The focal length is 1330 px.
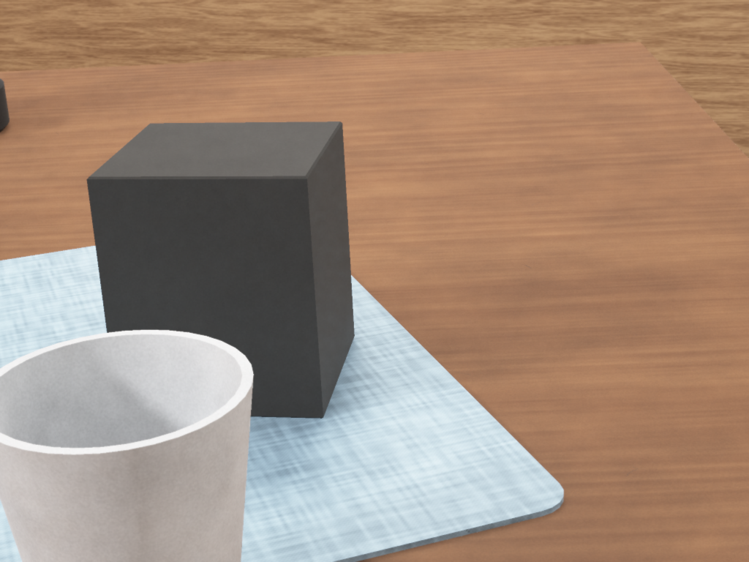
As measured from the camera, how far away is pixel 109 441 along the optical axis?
15.58 inches

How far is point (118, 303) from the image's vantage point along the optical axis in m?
0.50

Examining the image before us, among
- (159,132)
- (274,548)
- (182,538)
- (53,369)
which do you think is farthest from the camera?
(159,132)

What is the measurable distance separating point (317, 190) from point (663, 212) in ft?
0.94

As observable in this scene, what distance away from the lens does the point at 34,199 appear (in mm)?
794

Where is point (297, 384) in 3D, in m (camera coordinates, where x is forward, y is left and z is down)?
(0.503, 0.029, 0.039)

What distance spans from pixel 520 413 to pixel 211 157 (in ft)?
0.50

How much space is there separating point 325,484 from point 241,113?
0.55 metres

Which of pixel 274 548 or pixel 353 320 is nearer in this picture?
pixel 274 548

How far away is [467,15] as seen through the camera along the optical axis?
320.9cm

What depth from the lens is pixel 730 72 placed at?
307.5 cm

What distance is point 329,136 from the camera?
521 mm

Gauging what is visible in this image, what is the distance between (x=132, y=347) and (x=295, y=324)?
0.365ft

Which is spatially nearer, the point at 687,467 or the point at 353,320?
the point at 687,467

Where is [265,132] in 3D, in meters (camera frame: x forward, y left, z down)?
(0.530, 0.044, -0.059)

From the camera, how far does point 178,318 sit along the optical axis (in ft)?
1.64

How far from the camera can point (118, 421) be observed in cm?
39.5

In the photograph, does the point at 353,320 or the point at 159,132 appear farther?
the point at 353,320

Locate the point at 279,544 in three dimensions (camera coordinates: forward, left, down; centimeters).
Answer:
(42.8, 3.1, 8.5)

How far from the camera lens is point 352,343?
1.876 feet

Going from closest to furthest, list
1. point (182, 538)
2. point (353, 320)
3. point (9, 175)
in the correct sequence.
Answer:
point (182, 538) < point (353, 320) < point (9, 175)

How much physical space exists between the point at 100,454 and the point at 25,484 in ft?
0.08

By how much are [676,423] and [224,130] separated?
0.692 feet
